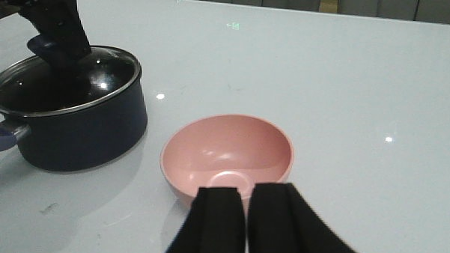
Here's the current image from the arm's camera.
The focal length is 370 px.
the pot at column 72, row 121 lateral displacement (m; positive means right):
-0.180
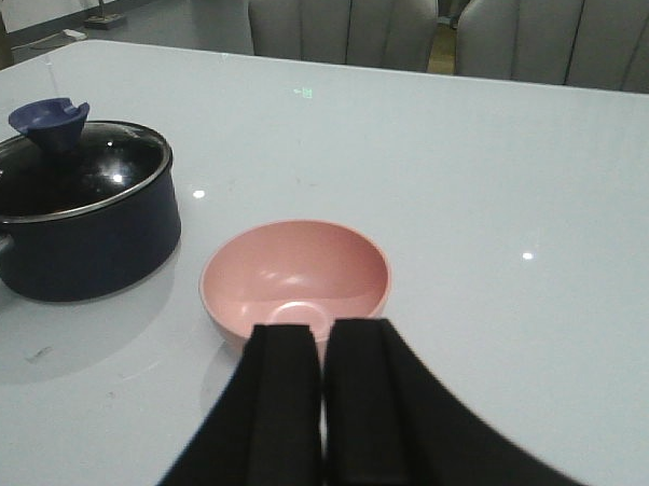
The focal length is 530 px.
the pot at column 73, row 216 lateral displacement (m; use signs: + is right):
-0.176
